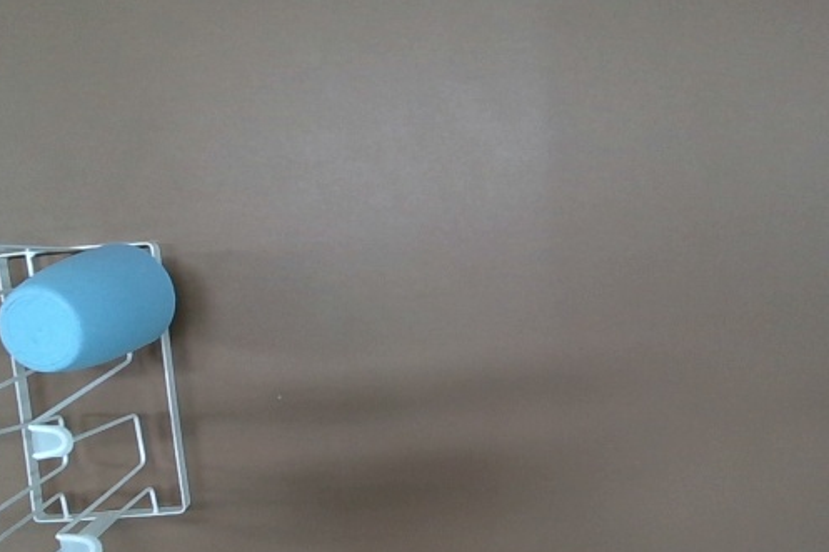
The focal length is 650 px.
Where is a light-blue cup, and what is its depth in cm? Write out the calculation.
Location: (95, 306)
Opposite edges: (64, 260), (107, 360)
Apparent span = √((107 - 64)² + (360 - 260)²) = 109 px
True span ≈ 6.8 cm
Depth = focal length × true span / apparent span = 650 × 6.8 / 109 = 40.6 cm
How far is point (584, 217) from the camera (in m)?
0.512
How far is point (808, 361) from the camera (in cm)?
52.3
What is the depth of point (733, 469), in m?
0.537
